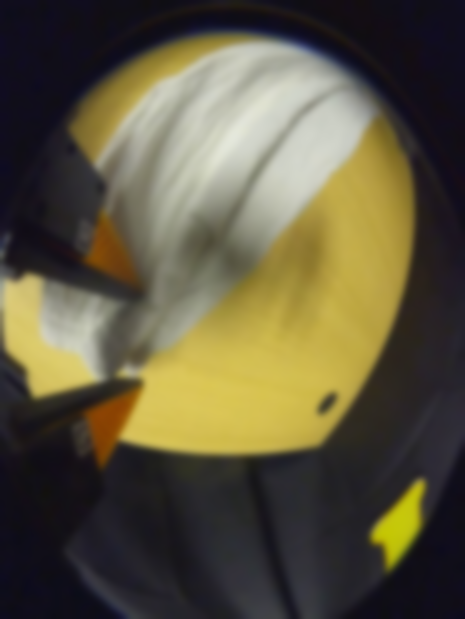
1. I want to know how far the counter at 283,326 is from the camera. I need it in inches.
Somewhere near 8.7 inches.
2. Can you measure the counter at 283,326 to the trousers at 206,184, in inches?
Estimated: 6.5 inches.
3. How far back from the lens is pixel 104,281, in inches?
Approximately 3.5 inches.
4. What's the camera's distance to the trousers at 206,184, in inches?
Its depth is about 5.3 inches.
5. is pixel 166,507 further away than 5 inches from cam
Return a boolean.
True
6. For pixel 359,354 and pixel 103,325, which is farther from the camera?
Pixel 359,354 is further away.
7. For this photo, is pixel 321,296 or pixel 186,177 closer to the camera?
I'd say pixel 186,177.
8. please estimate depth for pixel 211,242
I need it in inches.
Maybe 6.2 inches.
